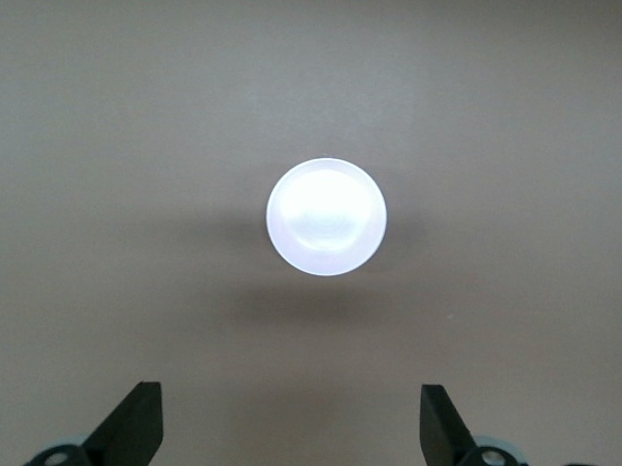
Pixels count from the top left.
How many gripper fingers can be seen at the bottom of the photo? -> Two
Can you tell how far the spot at (327, 217) is from the camera? I need it in cm. -> about 48.0 cm
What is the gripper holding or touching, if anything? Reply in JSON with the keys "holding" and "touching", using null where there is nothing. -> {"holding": null, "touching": null}
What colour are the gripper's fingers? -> Black
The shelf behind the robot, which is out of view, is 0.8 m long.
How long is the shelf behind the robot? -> 0.8 m
